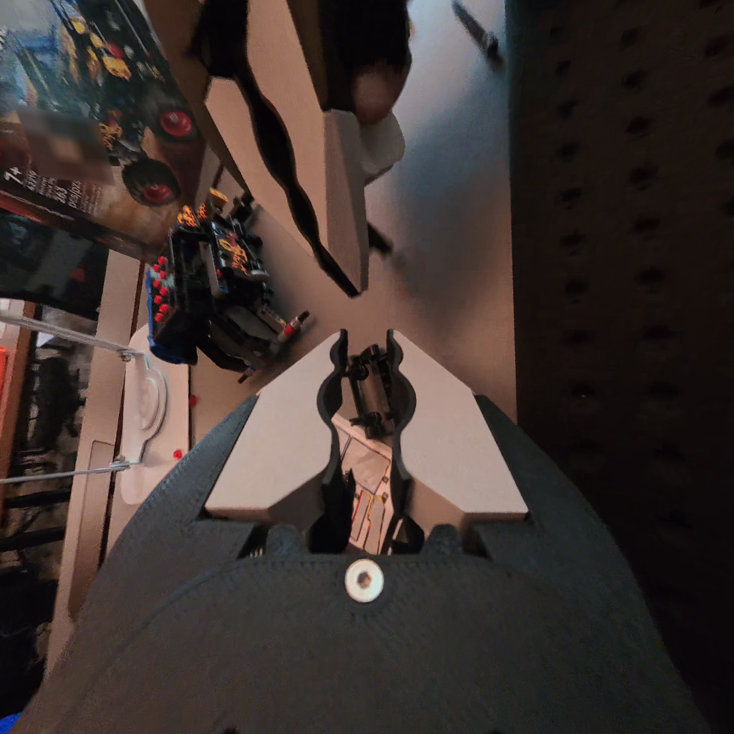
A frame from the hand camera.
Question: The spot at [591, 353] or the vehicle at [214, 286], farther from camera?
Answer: The vehicle at [214, 286].

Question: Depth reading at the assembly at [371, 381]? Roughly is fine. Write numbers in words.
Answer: Twenty centimetres.

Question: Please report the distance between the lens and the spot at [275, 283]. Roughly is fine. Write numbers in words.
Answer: Twenty-eight centimetres.

